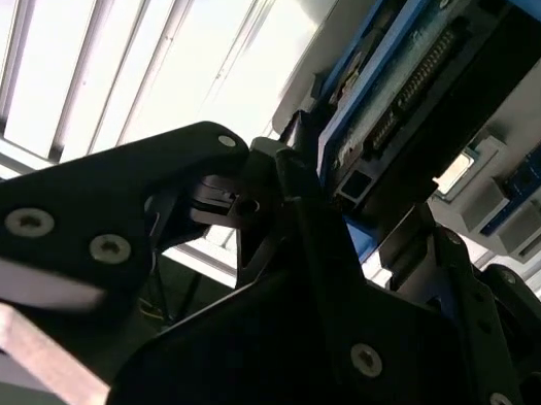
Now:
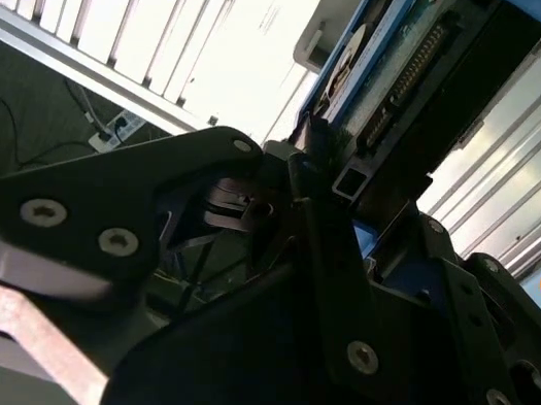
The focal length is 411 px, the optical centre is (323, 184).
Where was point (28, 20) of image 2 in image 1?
out of view
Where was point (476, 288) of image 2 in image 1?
on the gripper
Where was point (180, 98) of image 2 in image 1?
hidden
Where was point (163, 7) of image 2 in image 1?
[65, 50]
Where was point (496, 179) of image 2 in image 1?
out of view
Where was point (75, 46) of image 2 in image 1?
out of view
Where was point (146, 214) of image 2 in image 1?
on the gripper
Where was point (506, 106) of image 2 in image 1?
out of view
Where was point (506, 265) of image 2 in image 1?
out of view
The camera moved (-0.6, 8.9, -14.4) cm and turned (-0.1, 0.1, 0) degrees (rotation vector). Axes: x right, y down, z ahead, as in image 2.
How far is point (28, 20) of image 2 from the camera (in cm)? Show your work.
Match in image 1: out of view, so can't triangulate
Estimated depth ≈ 41.1 cm
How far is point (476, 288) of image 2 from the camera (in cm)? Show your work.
Match in image 1: it moves with the camera, so can't triangulate
Estimated depth ≈ 9.7 cm
